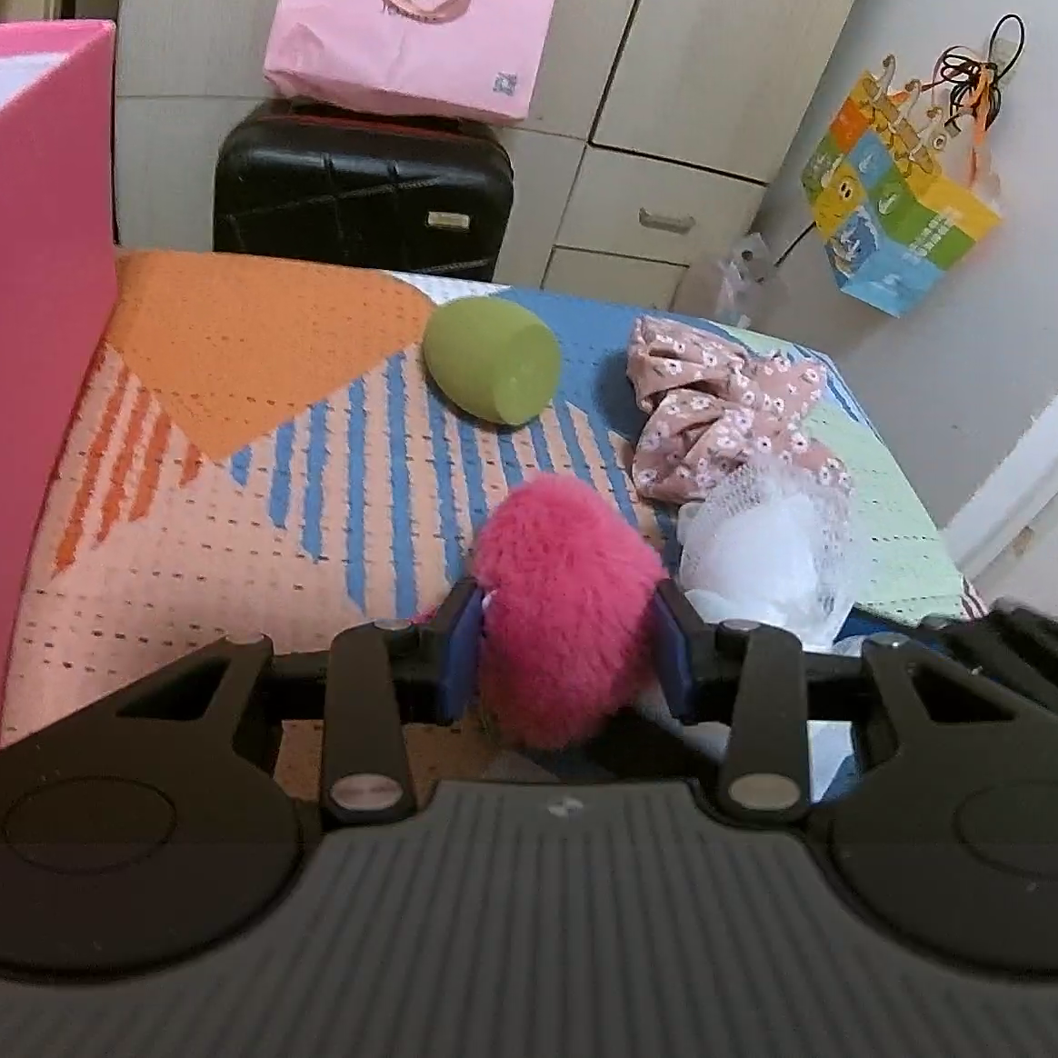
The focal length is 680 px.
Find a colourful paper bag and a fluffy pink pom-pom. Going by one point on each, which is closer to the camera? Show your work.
Colourful paper bag: pixel (899, 214), depth ≈ 65.8 cm
Fluffy pink pom-pom: pixel (567, 586), depth ≈ 14.3 cm
Comparison: 14.3 < 65.8
Closer: fluffy pink pom-pom
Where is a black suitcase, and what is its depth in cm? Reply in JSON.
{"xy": [363, 186], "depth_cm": 68.8}
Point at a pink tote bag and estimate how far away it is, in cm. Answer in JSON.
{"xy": [417, 4], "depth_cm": 64.3}
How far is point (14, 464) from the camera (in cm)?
13.2
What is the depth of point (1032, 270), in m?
0.592
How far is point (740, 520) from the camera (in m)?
0.166
